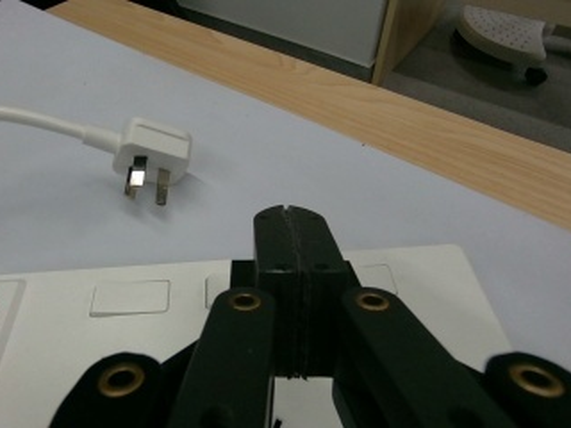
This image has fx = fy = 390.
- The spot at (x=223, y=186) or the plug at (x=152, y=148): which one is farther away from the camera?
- The spot at (x=223, y=186).
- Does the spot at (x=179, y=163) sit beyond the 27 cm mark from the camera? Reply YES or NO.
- NO.
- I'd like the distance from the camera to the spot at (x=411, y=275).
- 16 cm.
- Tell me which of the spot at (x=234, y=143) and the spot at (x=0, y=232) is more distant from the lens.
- The spot at (x=234, y=143).
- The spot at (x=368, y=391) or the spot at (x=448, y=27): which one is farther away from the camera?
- The spot at (x=448, y=27).
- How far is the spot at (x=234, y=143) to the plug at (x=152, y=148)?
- 7 cm.
